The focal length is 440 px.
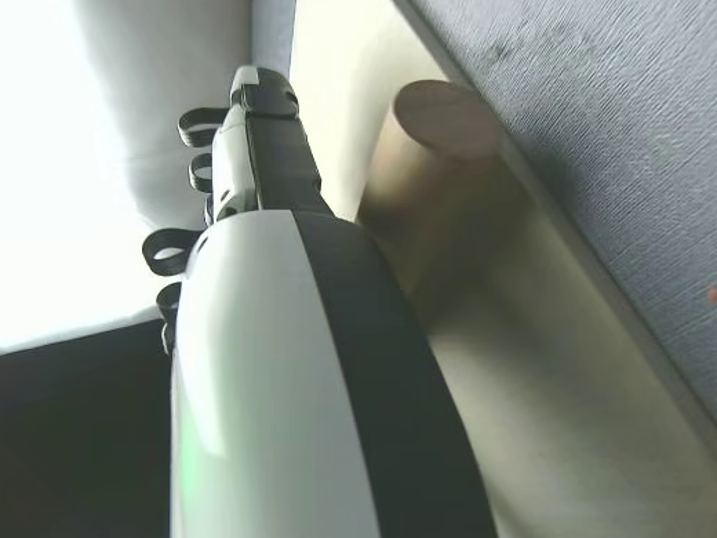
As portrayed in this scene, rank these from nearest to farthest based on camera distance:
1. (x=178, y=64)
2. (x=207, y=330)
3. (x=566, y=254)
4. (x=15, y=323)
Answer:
(x=207, y=330) → (x=566, y=254) → (x=178, y=64) → (x=15, y=323)

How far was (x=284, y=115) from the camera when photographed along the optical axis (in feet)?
0.398

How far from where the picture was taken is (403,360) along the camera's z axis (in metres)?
0.063

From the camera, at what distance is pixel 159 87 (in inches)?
11.98

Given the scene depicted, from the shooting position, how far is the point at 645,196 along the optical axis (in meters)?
0.083

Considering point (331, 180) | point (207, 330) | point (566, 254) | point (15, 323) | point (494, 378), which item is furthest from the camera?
point (15, 323)

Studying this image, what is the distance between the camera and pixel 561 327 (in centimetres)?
10.3

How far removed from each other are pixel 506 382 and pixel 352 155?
11.0cm

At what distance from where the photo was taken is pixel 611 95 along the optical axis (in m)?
0.085

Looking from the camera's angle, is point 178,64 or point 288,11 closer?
point 288,11

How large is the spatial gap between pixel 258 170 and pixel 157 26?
0.777ft

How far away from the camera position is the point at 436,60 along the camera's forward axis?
0.122 metres

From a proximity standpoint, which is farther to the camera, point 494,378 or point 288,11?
point 288,11

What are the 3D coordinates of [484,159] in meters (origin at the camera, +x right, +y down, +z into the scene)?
(0.026, -0.023, 0.090)

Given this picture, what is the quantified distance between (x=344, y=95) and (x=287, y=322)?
5.46 inches

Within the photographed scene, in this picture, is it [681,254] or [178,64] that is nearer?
[681,254]

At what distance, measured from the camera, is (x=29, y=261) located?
394 mm

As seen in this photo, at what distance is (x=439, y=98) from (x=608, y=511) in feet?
0.352

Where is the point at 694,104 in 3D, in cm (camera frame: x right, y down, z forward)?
(5.8, -2.9, 7.2)

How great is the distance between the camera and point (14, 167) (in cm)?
31.9

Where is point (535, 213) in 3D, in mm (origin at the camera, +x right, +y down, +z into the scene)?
(42, -13, 103)

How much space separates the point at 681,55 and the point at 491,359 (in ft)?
0.293

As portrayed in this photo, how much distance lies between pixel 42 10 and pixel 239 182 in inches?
9.68
